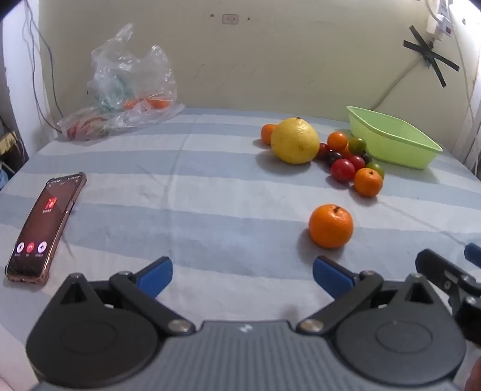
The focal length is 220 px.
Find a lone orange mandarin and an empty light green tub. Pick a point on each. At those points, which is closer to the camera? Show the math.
Lone orange mandarin: pixel (331, 226), depth ~ 17.5 cm
Empty light green tub: pixel (394, 141), depth ~ 28.4 cm
Depths: 17.5 < 28.4
Closer: lone orange mandarin
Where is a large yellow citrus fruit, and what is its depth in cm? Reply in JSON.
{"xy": [295, 140], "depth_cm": 26.2}
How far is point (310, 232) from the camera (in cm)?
19.3
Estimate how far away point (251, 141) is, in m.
0.34
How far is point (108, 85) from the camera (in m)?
0.36
